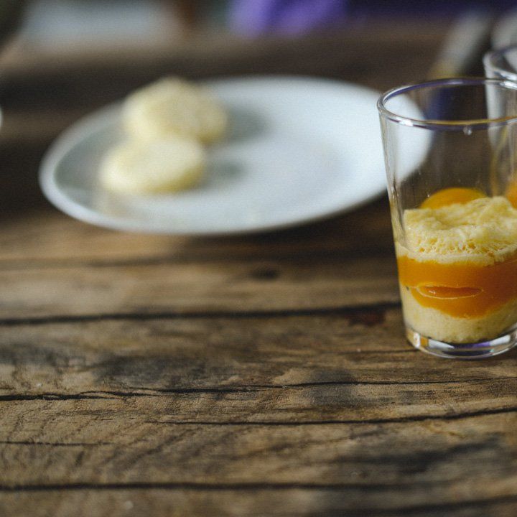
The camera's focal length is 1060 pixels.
Work out which of the white ceramic plate @ (245, 169) and the layered dessert in glass @ (464, 267) is closer to the camera.
Answer: The layered dessert in glass is nearer the lens.
